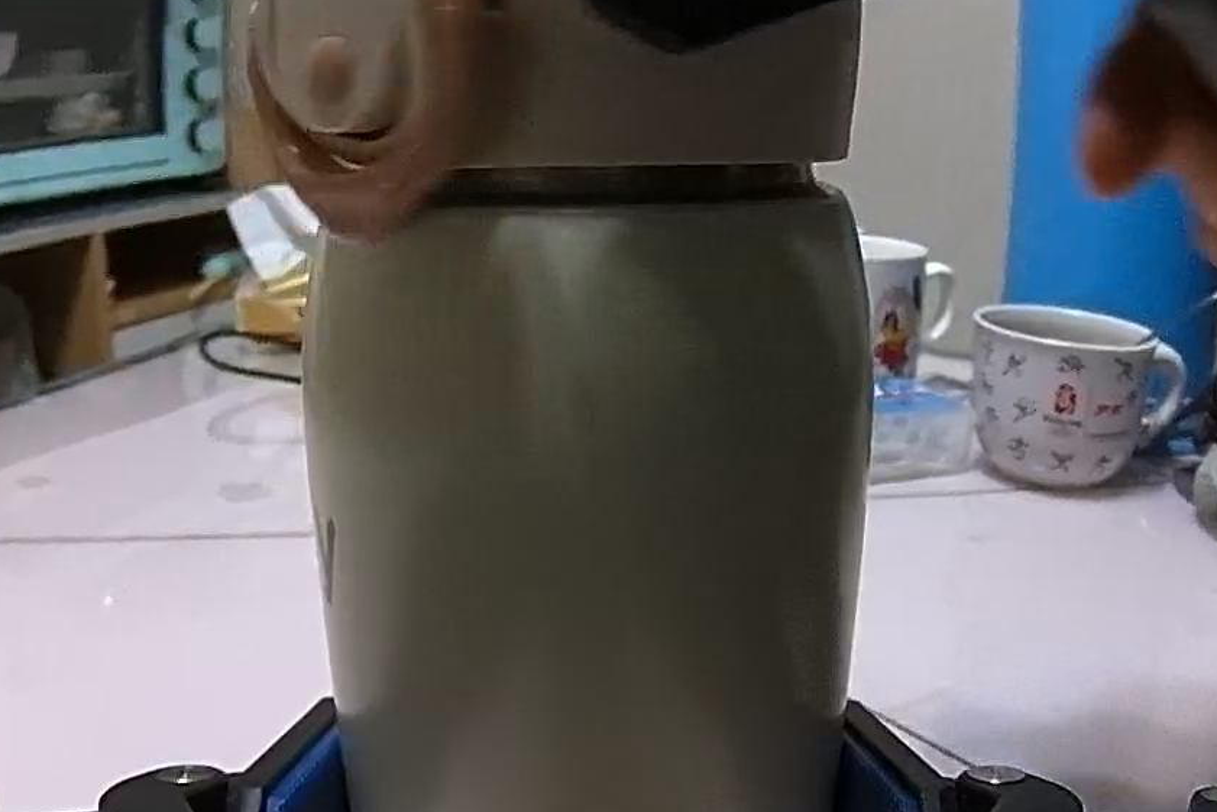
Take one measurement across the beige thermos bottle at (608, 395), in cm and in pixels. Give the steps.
Real size: about 5.4 cm
Opposite edges: (305, 406), (868, 387)
Size in pixels = sqrt((868 - 305)^2 + (406 - 387)^2) = 563 px
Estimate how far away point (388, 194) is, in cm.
9.0
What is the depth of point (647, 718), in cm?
9.9
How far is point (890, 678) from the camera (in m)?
0.301
